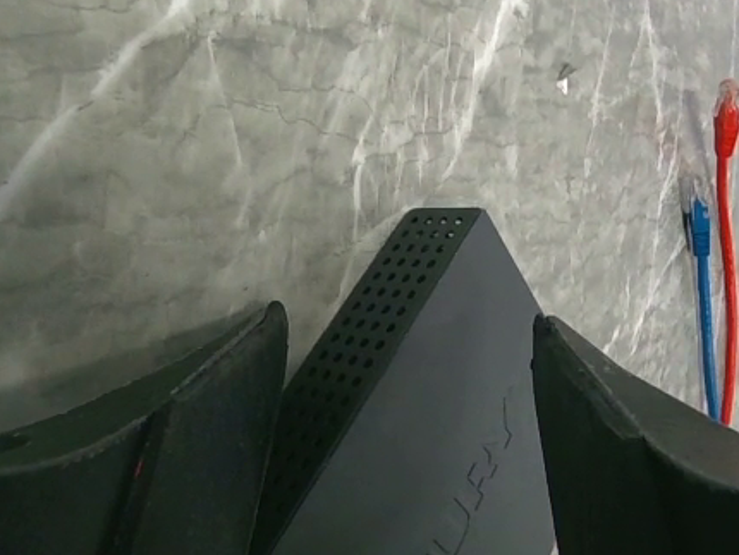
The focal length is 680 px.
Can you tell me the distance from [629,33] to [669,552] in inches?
10.71

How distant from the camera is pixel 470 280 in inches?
6.54

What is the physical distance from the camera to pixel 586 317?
0.264 metres

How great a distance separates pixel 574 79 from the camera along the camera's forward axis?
25.0 cm

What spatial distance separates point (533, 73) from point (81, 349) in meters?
0.172

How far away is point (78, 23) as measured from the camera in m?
0.124

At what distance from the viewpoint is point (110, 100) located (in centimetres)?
12.9

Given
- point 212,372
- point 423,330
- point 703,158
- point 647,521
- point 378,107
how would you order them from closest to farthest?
point 647,521, point 212,372, point 423,330, point 378,107, point 703,158

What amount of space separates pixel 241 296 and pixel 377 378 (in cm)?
3.5

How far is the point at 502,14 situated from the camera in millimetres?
215

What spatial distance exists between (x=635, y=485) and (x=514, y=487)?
114 mm

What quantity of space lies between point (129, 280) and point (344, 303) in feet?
0.179

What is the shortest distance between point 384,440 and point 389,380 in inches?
0.51

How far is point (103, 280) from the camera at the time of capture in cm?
13.0

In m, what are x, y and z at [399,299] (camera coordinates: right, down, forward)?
(0.007, 0.005, 0.160)

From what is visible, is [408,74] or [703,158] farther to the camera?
[703,158]

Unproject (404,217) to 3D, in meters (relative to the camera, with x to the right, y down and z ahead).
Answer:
(0.010, -0.017, 0.185)

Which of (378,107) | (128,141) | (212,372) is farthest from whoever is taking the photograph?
(378,107)

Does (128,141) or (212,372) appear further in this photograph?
(128,141)

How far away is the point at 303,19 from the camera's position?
0.521 feet

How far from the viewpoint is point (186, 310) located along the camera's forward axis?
0.466ft

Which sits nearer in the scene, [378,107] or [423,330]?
[423,330]

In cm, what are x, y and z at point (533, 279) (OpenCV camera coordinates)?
(5.8, 0.1, 23.5)
